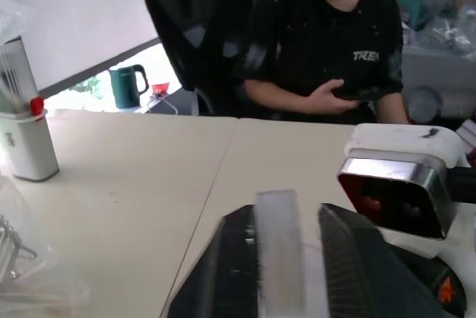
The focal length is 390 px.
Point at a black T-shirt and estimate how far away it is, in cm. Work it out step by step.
Position in the image: (304, 43)
Opposite edges: (247, 31), (400, 63)
Apparent size = sqrt((400 - 247)^2 + (63 - 31)^2) = 156 px
Actual size ≈ 40.4 cm
Depth = focal length * actual size / apparent size = 390 * 40.4 / 156 = 101.0 cm
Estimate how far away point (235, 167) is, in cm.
59.8
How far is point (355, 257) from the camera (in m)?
0.073
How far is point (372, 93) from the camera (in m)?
1.009
